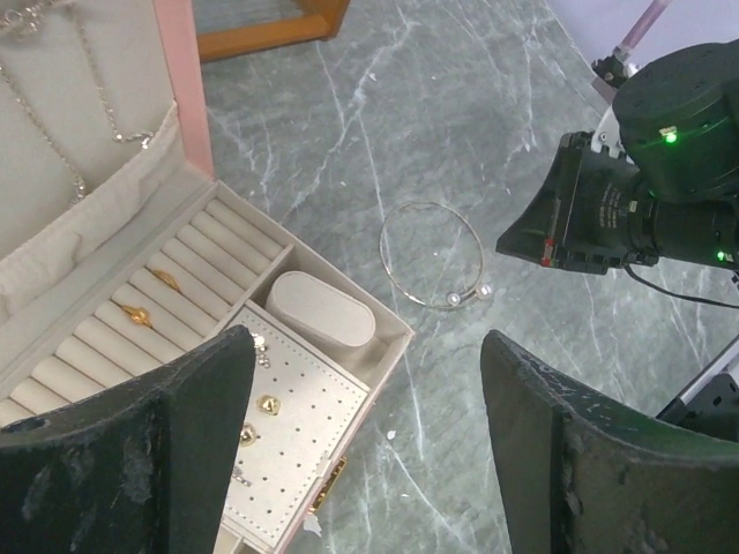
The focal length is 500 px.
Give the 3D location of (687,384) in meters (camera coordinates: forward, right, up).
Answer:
(0.529, 0.349, -0.118)

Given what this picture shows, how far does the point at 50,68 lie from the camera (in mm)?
206

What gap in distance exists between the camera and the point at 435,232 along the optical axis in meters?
0.481

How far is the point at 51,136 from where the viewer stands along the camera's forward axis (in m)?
0.226

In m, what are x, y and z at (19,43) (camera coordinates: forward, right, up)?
(0.189, -0.131, 0.087)

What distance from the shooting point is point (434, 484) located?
0.393 meters

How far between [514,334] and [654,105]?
0.893ft

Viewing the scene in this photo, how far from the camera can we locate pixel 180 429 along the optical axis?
0.097m

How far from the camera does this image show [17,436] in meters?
0.068

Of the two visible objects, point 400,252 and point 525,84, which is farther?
point 525,84

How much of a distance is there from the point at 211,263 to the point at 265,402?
97 millimetres

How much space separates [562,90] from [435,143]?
23.5 cm

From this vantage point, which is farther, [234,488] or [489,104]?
[489,104]

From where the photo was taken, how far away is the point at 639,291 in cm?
55.3

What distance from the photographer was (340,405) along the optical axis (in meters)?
0.309

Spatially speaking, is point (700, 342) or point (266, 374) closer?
point (266, 374)

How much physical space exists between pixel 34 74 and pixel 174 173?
4.73 inches

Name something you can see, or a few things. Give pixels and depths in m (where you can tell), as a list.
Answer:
- necklace [31,113]
- open pink jewelry box [181,69]: 0.264 m
